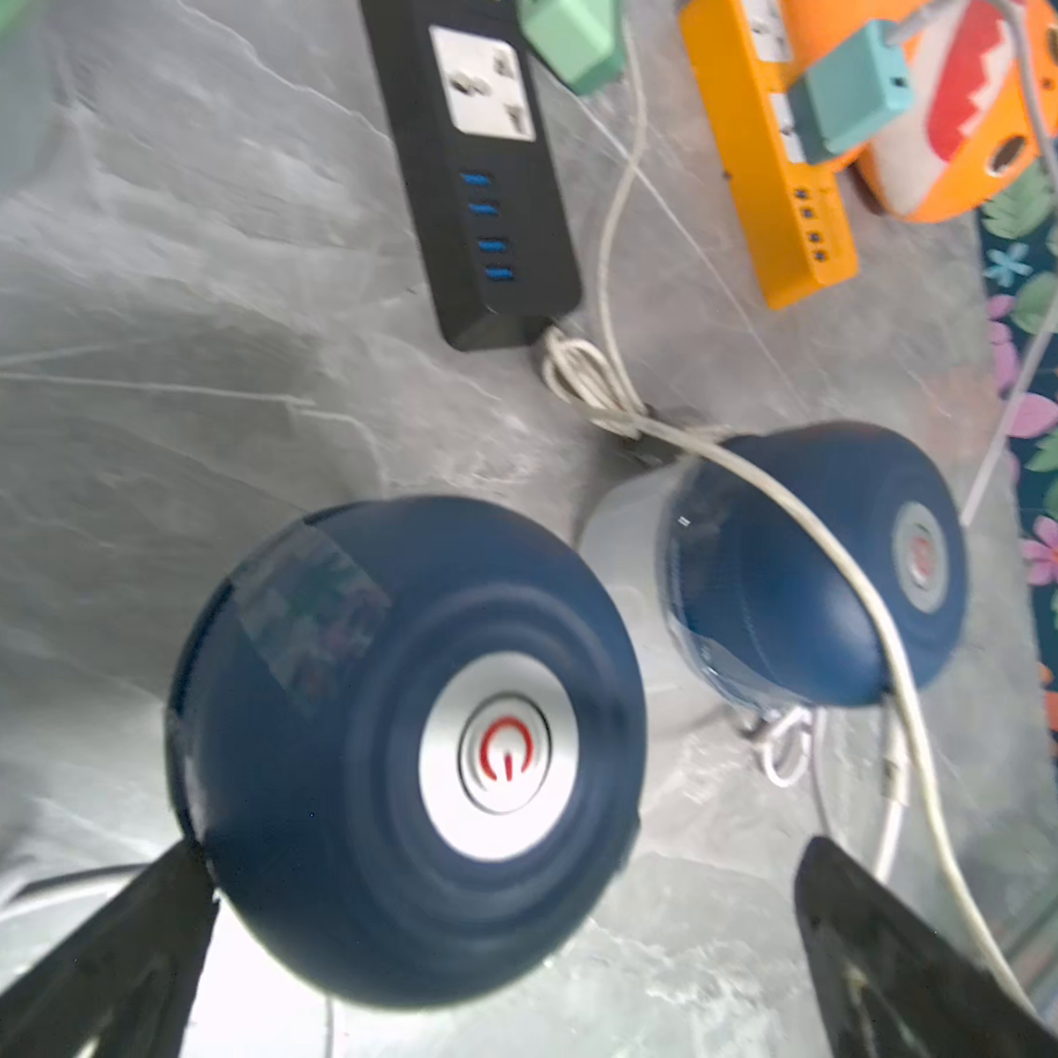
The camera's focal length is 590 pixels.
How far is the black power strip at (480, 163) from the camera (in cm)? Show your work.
True span ≈ 5.4 cm
Opposite edges: (405, 181), (547, 148)
Apparent span = sqrt((547 - 405)^2 + (181 - 148)^2) = 146 px
Depth = focal length * true span / apparent span = 590 * 5.4 / 146 = 21.8 cm
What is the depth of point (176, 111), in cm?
18.4
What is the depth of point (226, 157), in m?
0.190
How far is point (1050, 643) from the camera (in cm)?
53.7
